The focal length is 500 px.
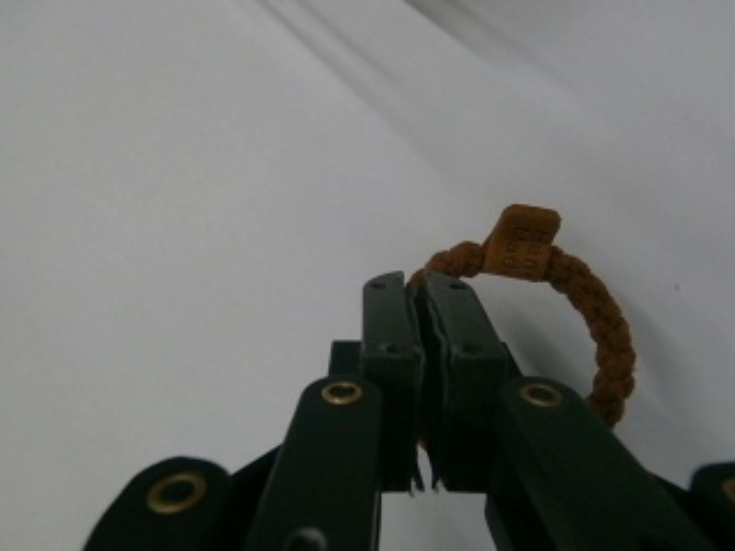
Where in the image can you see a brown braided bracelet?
[591, 313]

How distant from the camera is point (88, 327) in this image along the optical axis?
175 mm

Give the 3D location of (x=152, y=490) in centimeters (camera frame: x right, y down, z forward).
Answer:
(-2.5, 2.5, 5.7)

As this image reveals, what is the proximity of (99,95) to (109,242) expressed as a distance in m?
0.07

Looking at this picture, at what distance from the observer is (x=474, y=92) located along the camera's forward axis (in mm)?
171

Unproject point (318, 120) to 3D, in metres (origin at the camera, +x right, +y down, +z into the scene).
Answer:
(-0.018, -0.056, 0.181)

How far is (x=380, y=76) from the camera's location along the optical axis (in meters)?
0.18

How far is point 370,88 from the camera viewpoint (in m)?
0.18

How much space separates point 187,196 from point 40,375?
0.08m

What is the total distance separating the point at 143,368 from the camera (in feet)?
0.54

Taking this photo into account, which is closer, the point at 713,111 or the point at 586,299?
the point at 586,299

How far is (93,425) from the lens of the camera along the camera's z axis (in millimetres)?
162

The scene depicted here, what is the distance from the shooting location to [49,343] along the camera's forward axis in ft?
0.58

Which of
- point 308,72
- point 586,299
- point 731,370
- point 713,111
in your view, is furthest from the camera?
point 308,72

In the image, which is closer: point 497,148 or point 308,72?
point 497,148

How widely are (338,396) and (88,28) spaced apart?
237mm

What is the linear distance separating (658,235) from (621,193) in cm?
1.6

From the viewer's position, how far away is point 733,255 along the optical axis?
13.7cm
